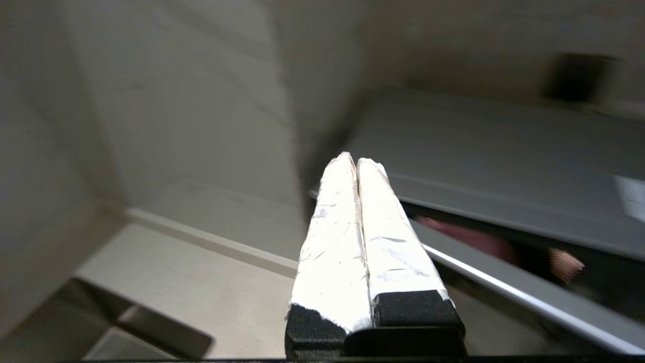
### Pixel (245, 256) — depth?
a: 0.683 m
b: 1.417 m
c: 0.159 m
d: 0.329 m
a

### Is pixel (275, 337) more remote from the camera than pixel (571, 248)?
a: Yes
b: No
a

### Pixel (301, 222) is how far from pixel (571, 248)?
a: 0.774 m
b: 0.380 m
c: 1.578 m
b

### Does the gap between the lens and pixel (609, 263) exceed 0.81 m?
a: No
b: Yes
a

